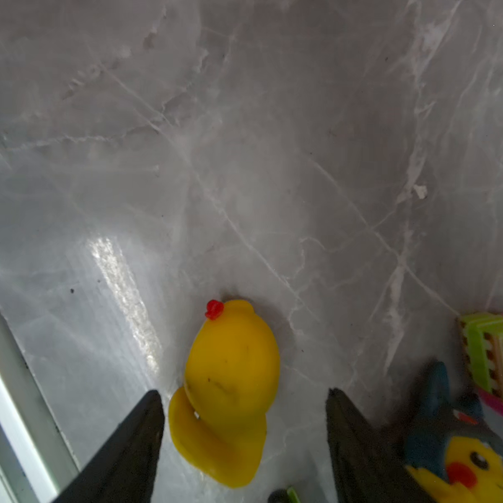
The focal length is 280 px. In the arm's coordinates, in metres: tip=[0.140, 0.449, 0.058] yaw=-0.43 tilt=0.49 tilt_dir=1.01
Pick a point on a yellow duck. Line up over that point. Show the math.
Yellow duck: pixel (229, 392)
Going straight down, the gripper lands at: (240, 399)
Offset right in the picture ≈ -0.003 m
Offset up in the picture ≈ 0.003 m
Picture right, in the arm's axes = (cos(yaw), sin(yaw)) = (cos(-0.43), sin(-0.43)) = (0.909, -0.417)
Picture up, in the arm's axes = (-sin(yaw), cos(yaw)) = (0.417, 0.909)
Move = offset right × picture right + offset up × picture up = -0.003 × (0.909, -0.417) + 0.003 × (0.417, 0.909) = (-0.001, 0.004) m
New position = tip + move = (0.140, 0.449) + (-0.001, 0.004) = (0.139, 0.453) m
Length of the move = √((-0.001)² + 0.004²) = 0.004 m
Lined up to begin with (within 0.02 m)? 0.004 < 0.02, so yes
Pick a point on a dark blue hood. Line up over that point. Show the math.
Dark blue hood: pixel (426, 438)
Going straight down, the gripper lands at: (240, 399)
Offset right in the picture ≈ 0.078 m
Offset up in the picture ≈ -0.025 m
Picture right, in the arm's axes = (cos(yaw), sin(yaw)) = (cos(-0.43), sin(-0.43)) = (0.909, -0.417)
Picture up, in the arm's axes = (-sin(yaw), cos(yaw)) = (0.417, 0.909)
Move = offset right × picture right + offset up × picture up = 0.078 × (0.909, -0.417) + (-0.025) × (0.417, 0.909) = (0.060, -0.055) m
New position = tip + move = (0.140, 0.449) + (0.060, -0.055) = (0.200, 0.394) m
Length of the move = √(0.060² + (-0.055)²) = 0.081 m
Lined up to begin with (within 0.02 m)? 0.081 ≥ 0.02, so no
